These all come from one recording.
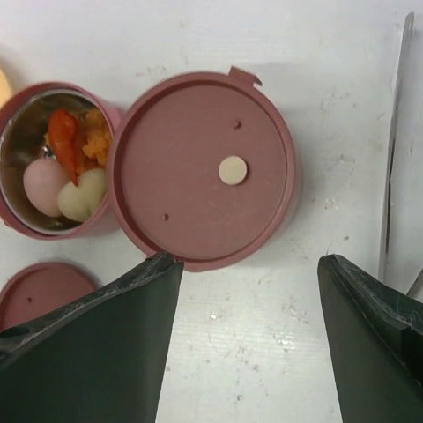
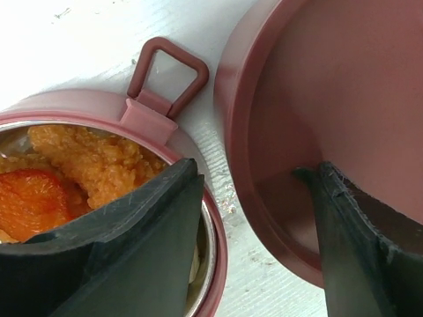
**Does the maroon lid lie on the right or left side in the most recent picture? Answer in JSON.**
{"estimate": "right"}

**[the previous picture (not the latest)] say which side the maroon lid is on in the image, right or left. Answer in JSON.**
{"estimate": "left"}

